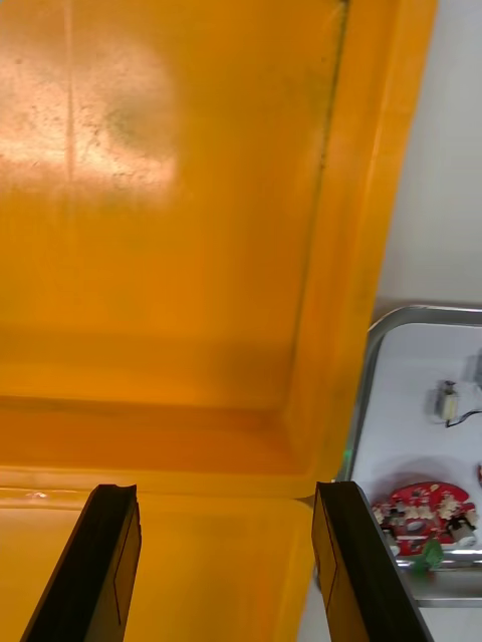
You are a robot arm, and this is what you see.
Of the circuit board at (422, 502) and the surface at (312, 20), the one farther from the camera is the circuit board at (422, 502).
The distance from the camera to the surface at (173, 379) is 28.0 centimeters.
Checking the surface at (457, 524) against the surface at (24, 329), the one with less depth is the surface at (24, 329).
